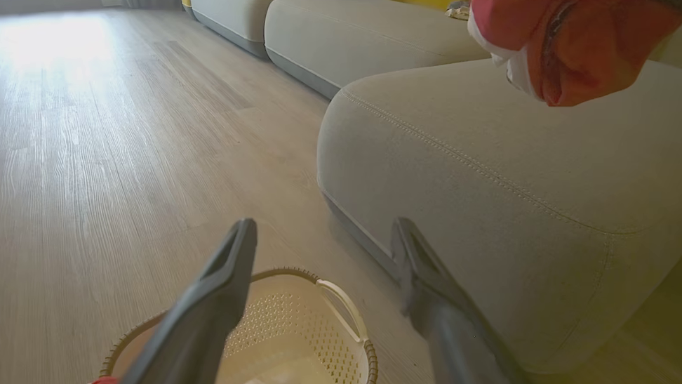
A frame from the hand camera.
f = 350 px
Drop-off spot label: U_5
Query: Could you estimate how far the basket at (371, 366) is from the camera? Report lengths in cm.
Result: 41.4 centimetres
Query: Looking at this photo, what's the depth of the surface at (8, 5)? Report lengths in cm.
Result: 232.2 centimetres
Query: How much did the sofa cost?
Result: Can't tell from the photo.
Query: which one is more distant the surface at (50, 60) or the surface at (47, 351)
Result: the surface at (50, 60)
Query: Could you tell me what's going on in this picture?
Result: A gripper's two grey fingers reach over a cream basket on a wood-look floor, beside a light upholstered sofa with some red fabric at the upper right.
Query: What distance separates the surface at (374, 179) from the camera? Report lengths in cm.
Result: 60.3 centimetres
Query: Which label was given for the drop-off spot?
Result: The drop-off spot is labelled U_5.
